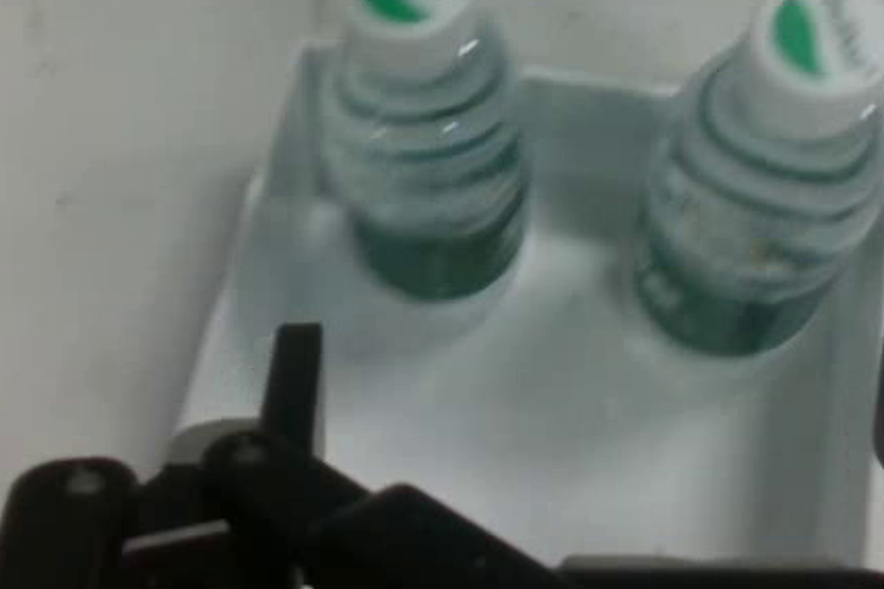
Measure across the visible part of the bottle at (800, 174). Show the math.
Physical span ≈ 5.7 cm
Edges: (672, 119), (879, 208)
Span in pixels = √((879 − 672)² + (208 − 119)²) = 225 px
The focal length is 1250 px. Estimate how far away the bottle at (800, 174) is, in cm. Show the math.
Depth = focal length × physical span / span in pixels = 1250 × 5.7 / 225 = 31.7 cm
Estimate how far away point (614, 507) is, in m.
0.414
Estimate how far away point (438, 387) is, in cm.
43.7
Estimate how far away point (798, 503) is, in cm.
40.8
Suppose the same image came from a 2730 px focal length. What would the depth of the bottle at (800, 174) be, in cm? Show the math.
Depth = focal length × physical span / span in pixels = 2730 × 5.7 / 225 = 69.2 cm
